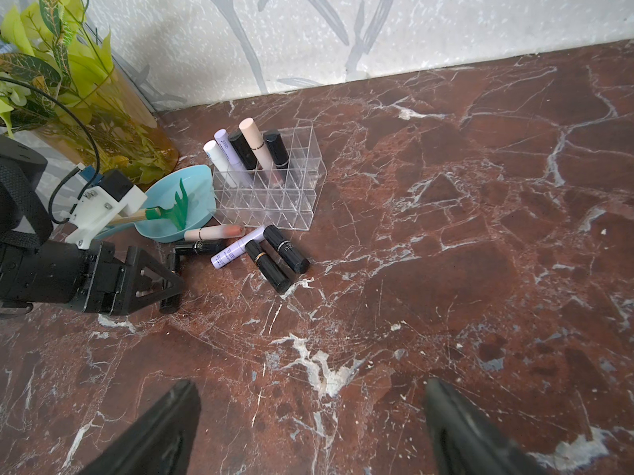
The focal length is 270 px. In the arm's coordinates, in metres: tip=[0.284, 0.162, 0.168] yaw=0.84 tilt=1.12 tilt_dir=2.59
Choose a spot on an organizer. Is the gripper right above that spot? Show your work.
Organizer: at (280, 201)
Where the gripper would land: (377, 423)
Offset right in the picture ~ -0.097 m
Offset up in the picture ~ 0.239 m
Picture right, in the arm's axes = (cos(yaw), sin(yaw)) = (cos(0.84), sin(0.84)) = (0.667, 0.745)
Picture up, in the arm's axes = (-sin(yaw), cos(yaw)) = (-0.745, 0.667)
Move = offset right * picture right + offset up * picture up = -0.097 * (0.667, 0.745) + 0.239 * (-0.745, 0.667) = (-0.243, 0.087) m
Goal = tip + move = (0.284, 0.162) + (-0.243, 0.087) = (0.041, 0.249) m
Distance to move = sqrt((-0.243)**2 + 0.087**2) = 0.258 m
Lined up (within 0.02 m)? 0.258 >= 0.02, so no
